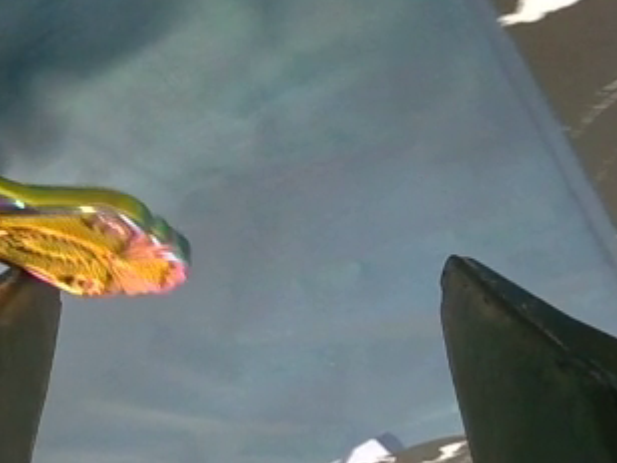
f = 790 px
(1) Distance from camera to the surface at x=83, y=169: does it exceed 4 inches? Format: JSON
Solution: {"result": true}
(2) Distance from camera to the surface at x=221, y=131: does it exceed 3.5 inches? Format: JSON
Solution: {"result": true}
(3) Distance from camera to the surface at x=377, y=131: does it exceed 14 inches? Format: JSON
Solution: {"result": false}
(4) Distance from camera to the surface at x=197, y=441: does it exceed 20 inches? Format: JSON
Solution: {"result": false}
